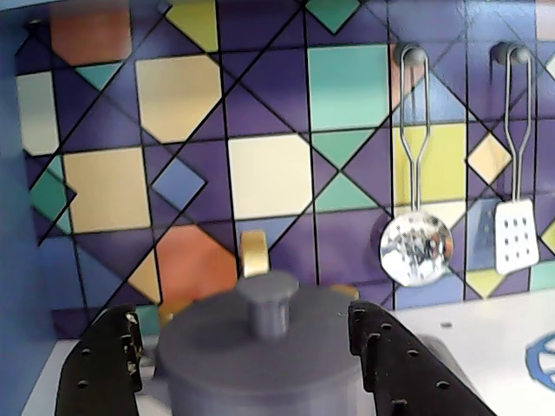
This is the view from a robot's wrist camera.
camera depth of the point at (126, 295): 14.9 inches
